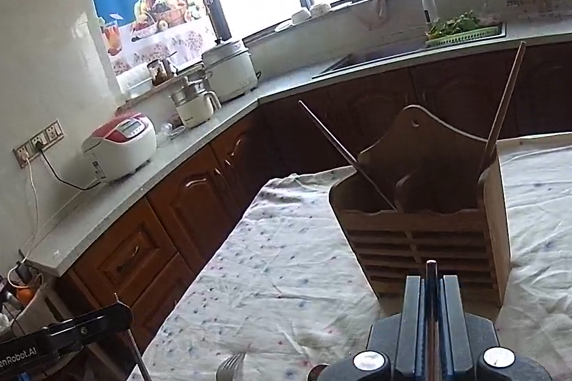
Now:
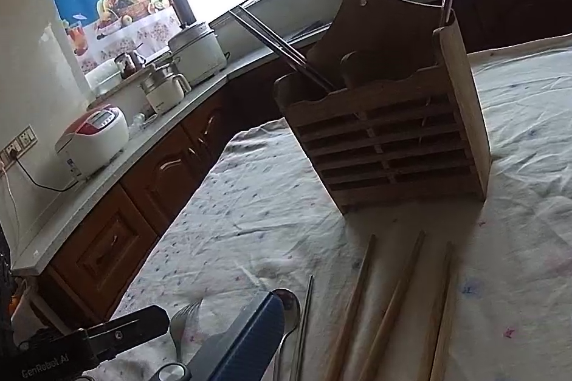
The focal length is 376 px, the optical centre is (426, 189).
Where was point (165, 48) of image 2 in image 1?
[198, 58]
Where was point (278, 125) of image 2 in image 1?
[313, 180]
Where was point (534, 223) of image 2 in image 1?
[538, 337]
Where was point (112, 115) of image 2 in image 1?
[142, 126]
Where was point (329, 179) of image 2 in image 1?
[371, 272]
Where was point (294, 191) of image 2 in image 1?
[332, 263]
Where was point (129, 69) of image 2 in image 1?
[160, 76]
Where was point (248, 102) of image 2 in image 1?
[276, 128]
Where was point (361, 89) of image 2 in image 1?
[411, 216]
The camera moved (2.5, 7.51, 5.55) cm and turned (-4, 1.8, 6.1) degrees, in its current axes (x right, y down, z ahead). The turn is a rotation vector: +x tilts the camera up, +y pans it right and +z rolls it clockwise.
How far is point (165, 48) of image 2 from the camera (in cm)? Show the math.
Same point in image 1: (198, 58)
Lens distortion: too large to triangulate
Depth by eye: about 175.8 cm
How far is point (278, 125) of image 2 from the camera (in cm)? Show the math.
Same point in image 1: (313, 180)
Lens distortion: too large to triangulate
Depth by eye: about 64.0 cm
